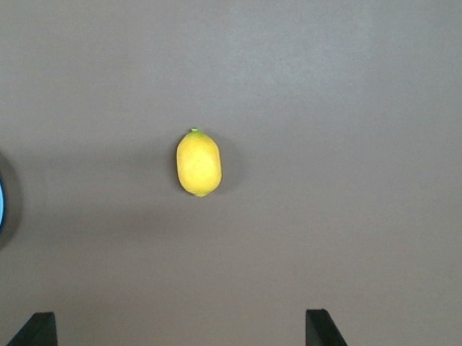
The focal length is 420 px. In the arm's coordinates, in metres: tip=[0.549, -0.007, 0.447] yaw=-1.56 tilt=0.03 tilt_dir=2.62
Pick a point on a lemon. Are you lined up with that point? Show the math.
Lemon: at (199, 165)
Going straight down, the gripper lands at: (203, 165)
Error right in the image ~ -0.005 m
Error up in the image ~ 0.001 m
Image right, in the arm's axes = (cos(yaw), sin(yaw)) = (cos(-1.56), sin(-1.56)) = (0.011, -1.000)
Image up, in the arm's axes = (-sin(yaw), cos(yaw)) = (1.000, 0.011)
Move = error right * image right + error up * image up = -0.005 * (0.011, -1.000) + 0.001 * (1.000, 0.011) = (0.001, 0.005) m
Target = tip + move = (0.549, -0.007) + (0.001, 0.005) = (0.550, -0.002) m
Distance to move = sqrt(0.001**2 + 0.005**2) = 0.005 m
Lined up (within 0.02 m)? 0.005 < 0.02, so yes
